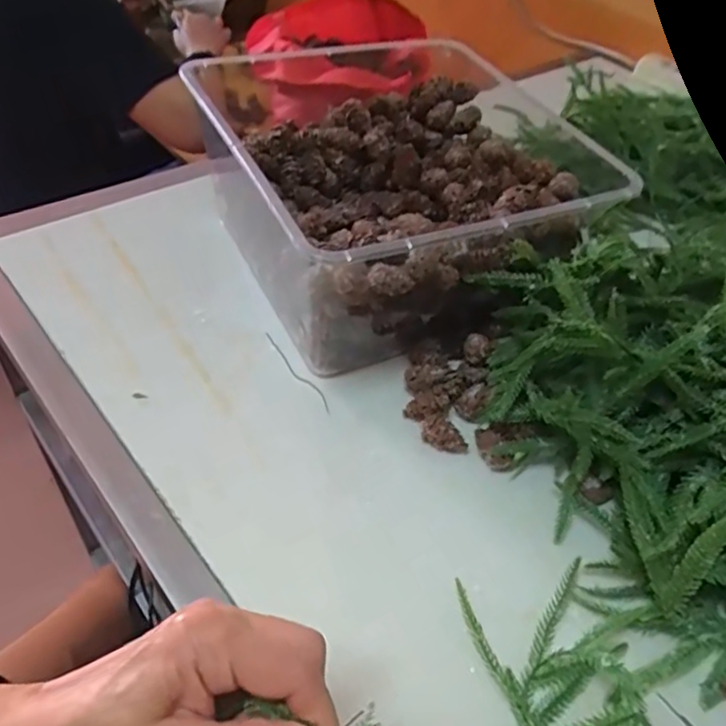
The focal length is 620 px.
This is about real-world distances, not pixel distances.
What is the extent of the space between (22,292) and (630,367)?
1.656 feet

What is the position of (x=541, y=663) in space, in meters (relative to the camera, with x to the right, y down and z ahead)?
(0.105, 0.176, 0.365)

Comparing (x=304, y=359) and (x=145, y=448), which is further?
(x=304, y=359)

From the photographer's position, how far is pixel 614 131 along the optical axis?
0.794 m

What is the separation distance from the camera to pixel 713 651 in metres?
0.384

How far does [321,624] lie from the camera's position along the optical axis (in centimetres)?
36.9

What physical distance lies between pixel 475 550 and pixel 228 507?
170mm

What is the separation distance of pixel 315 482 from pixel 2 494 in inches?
48.71

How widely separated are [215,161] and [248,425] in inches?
14.29

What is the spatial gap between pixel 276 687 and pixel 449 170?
1.522ft

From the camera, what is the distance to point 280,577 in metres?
0.390

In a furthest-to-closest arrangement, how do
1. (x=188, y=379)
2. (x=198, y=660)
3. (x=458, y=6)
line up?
(x=458, y=6) → (x=188, y=379) → (x=198, y=660)

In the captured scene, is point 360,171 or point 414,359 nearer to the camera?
point 414,359

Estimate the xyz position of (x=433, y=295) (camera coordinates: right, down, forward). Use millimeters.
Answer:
(55, -53, 486)

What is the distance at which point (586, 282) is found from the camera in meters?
0.447

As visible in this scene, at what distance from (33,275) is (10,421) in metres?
0.969

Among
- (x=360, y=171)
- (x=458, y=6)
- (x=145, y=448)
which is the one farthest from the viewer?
(x=458, y=6)

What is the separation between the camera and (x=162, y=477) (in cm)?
43.1

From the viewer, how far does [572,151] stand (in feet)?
2.284

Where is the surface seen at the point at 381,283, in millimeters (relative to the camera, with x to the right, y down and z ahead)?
(14, -57, 446)

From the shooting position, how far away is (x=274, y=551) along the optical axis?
0.402 m

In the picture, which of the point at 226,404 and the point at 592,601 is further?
the point at 226,404

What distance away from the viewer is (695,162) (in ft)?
2.352
